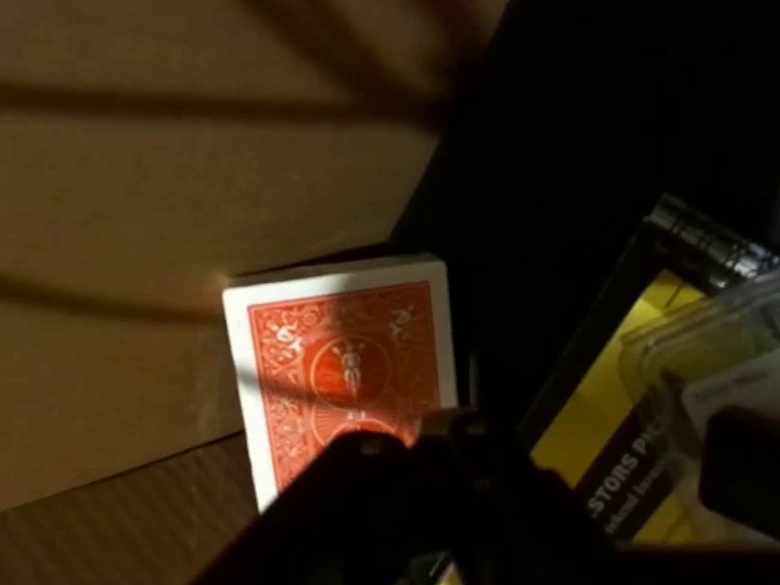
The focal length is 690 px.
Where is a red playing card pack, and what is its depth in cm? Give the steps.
Position in the image: (341, 332)
Edge pixels: (240, 395), (451, 359)
Size in pixels = sqrt((451 - 240)^2 + (395 - 359)^2) = 214 px
Actual size ≈ 6.6 cm
Distance from the camera = focal length * actual size / size in pixels = 690 * 6.6 / 214 = 21.3 cm
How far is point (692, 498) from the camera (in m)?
0.156
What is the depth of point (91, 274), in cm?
17.1
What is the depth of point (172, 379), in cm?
22.1
